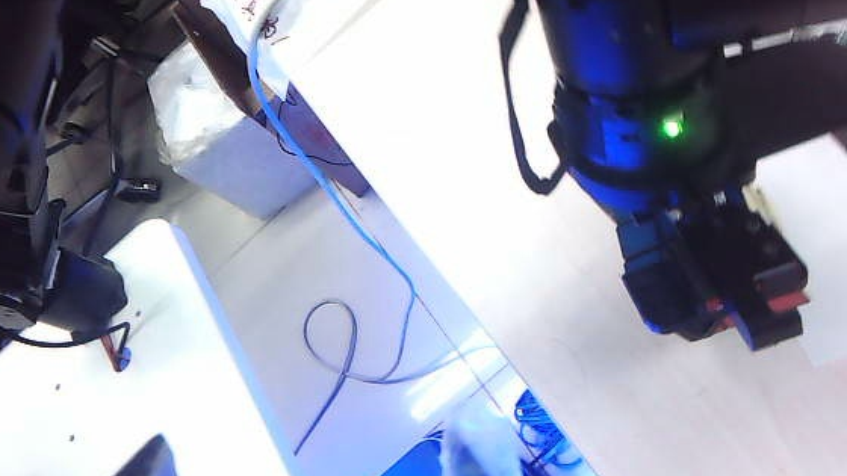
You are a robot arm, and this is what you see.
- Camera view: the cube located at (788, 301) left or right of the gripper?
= right
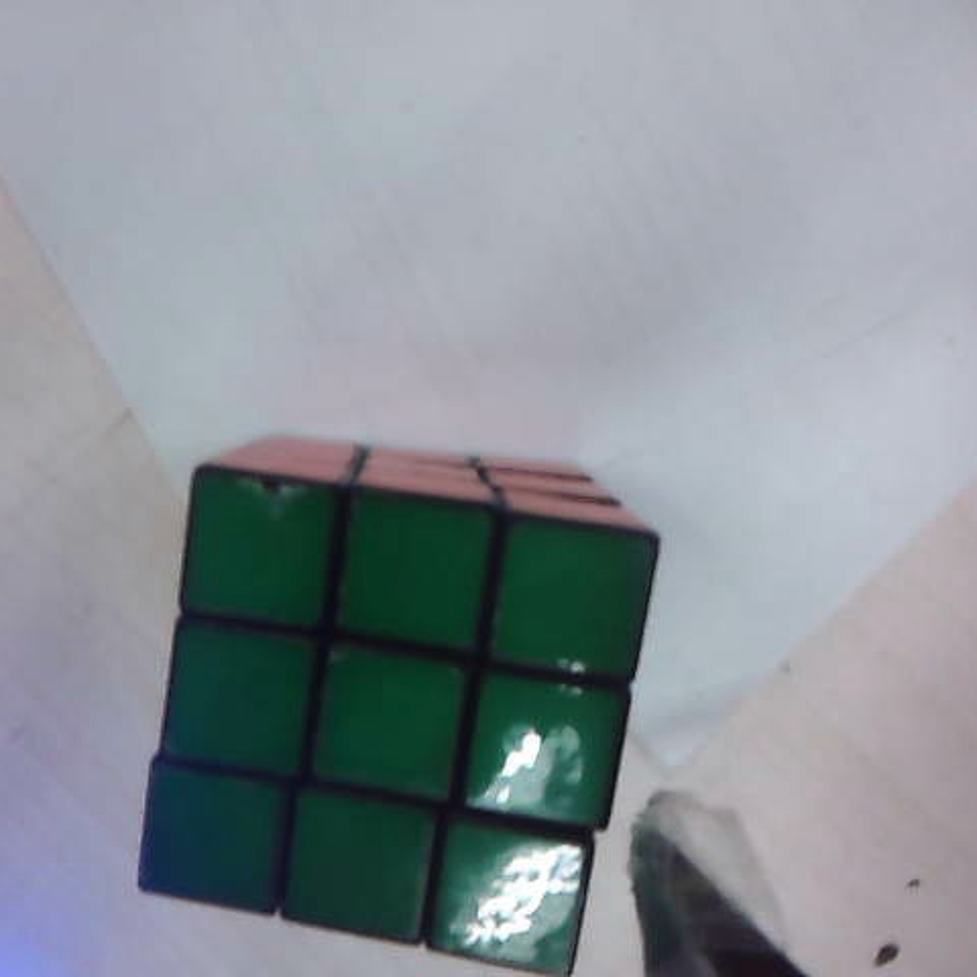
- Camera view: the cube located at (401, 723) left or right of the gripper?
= right
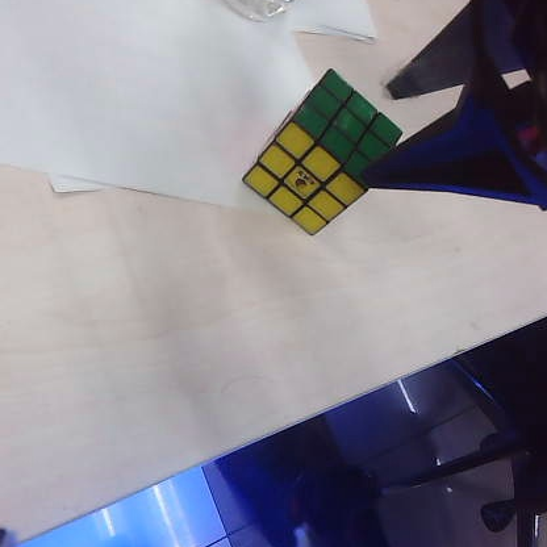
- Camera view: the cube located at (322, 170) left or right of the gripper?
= right
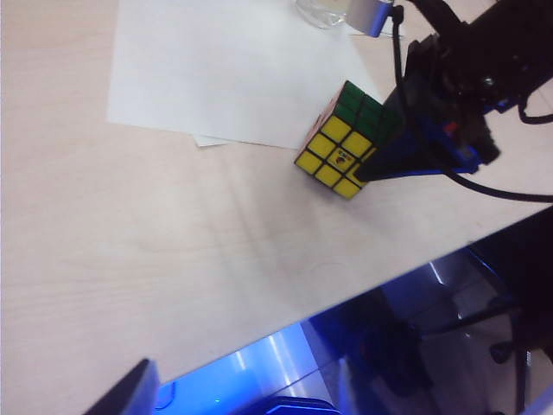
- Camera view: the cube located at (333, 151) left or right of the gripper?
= right
